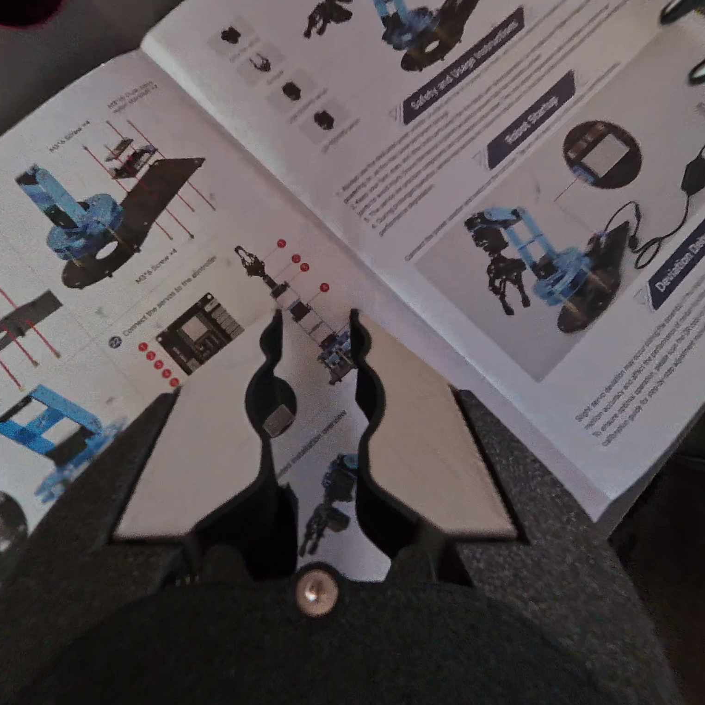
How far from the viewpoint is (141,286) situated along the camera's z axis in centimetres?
14.7

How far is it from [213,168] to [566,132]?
6.32 inches

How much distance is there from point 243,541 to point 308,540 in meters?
0.074

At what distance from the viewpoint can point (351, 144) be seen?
0.551 ft

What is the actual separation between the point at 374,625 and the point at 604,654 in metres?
0.031

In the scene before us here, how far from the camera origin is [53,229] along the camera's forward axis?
148 mm

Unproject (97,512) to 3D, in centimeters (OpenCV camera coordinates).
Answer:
(-4.5, 2.8, 6.2)

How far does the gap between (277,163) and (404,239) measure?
65 mm

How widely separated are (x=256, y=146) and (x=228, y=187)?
0.92 inches

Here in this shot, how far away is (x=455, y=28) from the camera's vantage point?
0.609ft

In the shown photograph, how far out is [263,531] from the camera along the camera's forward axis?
0.241 feet

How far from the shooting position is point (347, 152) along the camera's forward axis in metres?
0.167

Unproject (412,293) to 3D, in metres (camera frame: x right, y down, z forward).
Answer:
(0.023, -0.025, 0.156)

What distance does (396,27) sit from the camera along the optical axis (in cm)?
18.3

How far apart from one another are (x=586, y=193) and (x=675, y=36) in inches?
3.89

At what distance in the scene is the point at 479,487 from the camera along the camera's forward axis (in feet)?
0.240

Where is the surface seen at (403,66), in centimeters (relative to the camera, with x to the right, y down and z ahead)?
(2.2, -13.6, 17.9)

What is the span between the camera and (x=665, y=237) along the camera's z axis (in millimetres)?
174
